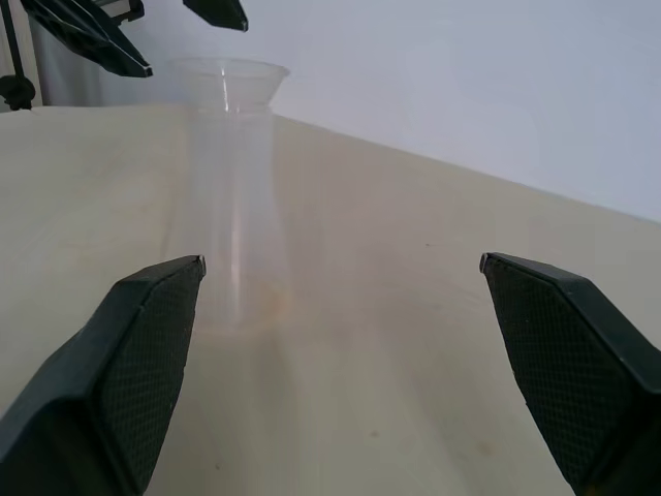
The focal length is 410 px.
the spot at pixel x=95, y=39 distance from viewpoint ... 16.3 cm
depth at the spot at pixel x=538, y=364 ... 7.6 cm
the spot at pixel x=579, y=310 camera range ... 6.7 cm
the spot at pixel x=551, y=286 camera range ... 7.3 cm
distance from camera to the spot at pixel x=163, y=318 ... 7.5 cm
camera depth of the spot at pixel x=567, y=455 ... 6.8 cm
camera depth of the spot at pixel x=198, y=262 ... 10.0 cm
